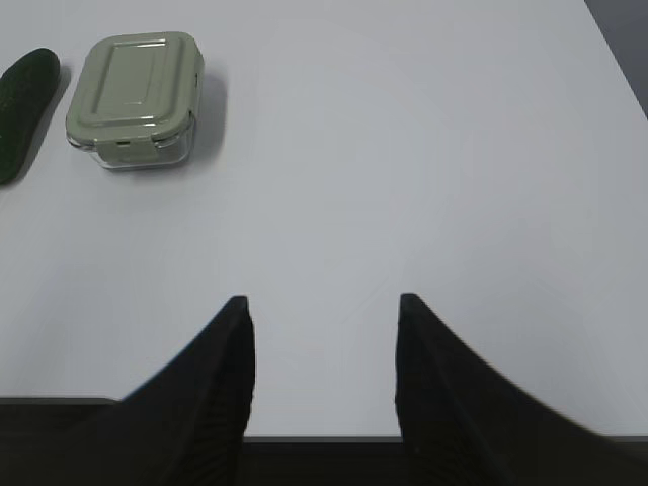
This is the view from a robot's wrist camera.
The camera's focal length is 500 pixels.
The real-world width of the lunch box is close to 10.3cm.
